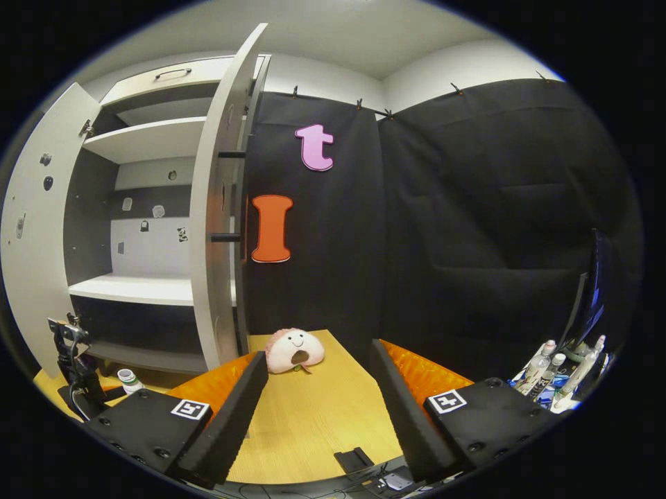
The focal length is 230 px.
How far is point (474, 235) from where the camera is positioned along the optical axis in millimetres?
819

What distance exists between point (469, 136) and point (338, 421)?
133.2 centimetres

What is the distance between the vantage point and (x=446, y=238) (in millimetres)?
917

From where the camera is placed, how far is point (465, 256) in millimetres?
846

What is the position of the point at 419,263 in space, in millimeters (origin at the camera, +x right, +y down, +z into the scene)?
(416, 75, 1005)

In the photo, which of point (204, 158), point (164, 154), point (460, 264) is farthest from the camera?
point (460, 264)

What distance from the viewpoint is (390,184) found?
1130 millimetres

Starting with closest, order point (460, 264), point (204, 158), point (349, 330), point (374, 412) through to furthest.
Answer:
point (204, 158) → point (374, 412) → point (460, 264) → point (349, 330)

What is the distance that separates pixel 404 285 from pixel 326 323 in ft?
1.43

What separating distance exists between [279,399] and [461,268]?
888 mm

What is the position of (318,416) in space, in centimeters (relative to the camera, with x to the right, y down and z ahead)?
(-2.1, 47.1, 40.2)

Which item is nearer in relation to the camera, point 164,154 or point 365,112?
point 164,154

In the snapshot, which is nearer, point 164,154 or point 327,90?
point 164,154

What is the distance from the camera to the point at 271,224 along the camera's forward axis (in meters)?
0.90

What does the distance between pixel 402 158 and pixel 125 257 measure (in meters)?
1.38

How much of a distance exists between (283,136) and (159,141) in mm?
624

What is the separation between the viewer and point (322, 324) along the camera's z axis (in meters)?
1.00

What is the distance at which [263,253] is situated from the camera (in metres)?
0.88

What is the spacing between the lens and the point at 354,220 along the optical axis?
1065 mm

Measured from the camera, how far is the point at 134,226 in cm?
52.5

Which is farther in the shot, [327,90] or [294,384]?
[327,90]

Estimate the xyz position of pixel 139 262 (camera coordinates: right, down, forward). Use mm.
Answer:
(-652, 45, 534)

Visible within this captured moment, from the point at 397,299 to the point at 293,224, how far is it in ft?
2.17
